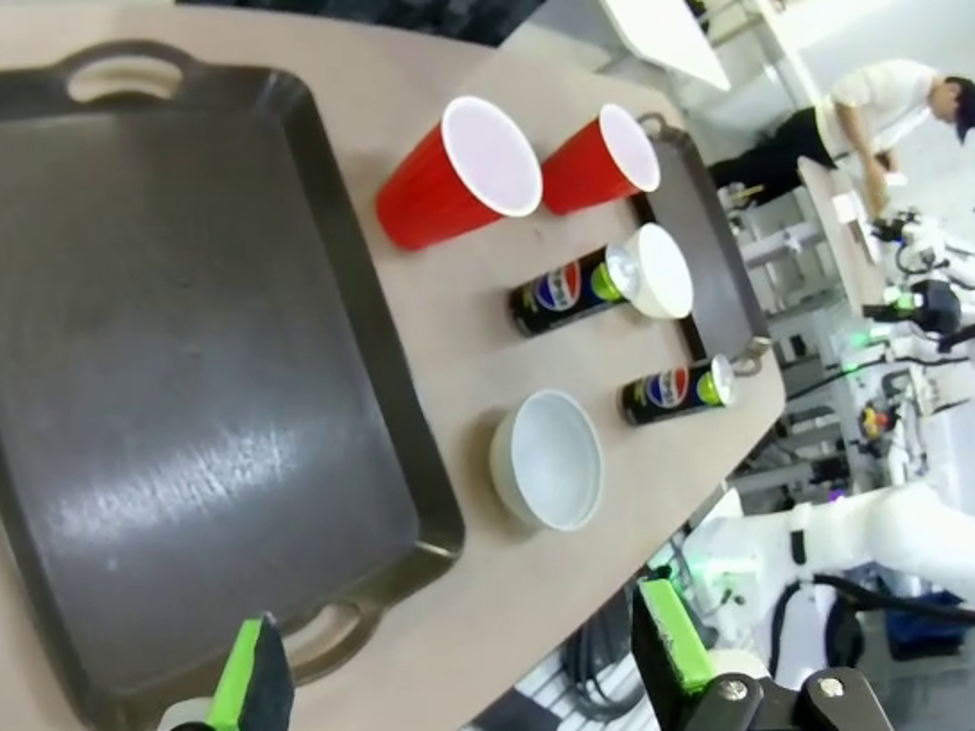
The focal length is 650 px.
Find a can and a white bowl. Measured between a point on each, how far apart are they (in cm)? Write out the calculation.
Can: at (590, 285), depth ~ 53.1 cm
White bowl: at (545, 443), depth ~ 54.5 cm
Offset across the image ~ 13.8 cm
Depth offset = 54.5 - 53.1 = 1.4 cm
Total distance = sqrt(offset across the image**2 + depth offset**2) = sqrt(13.8**2 + 1.4**2) = 13.9 cm
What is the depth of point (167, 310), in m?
0.376
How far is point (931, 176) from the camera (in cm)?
237.2
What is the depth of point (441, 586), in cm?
46.7
